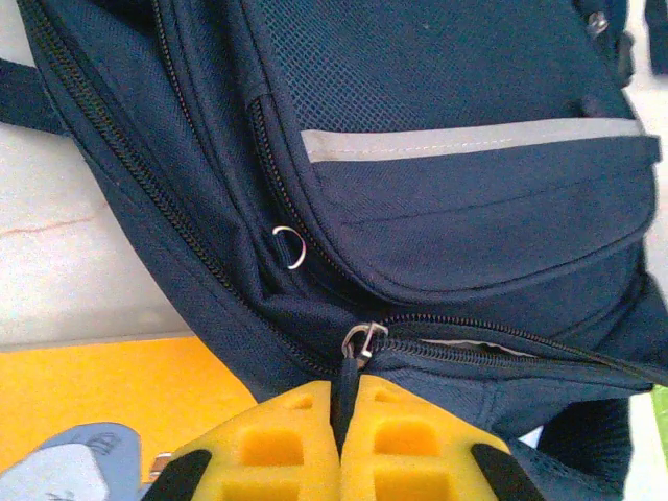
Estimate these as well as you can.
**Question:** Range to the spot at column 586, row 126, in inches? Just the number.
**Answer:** 7.9

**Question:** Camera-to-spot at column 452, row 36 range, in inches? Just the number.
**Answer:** 6.4

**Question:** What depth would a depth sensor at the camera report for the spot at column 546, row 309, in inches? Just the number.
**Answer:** 6.6

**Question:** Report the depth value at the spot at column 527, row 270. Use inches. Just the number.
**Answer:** 5.9

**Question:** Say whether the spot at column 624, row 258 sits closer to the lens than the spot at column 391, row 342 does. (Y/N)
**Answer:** N

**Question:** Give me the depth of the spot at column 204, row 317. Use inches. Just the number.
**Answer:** 4.3

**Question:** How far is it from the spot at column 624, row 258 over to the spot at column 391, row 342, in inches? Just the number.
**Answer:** 7.2

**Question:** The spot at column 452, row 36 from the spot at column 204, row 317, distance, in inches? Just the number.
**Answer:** 5.6

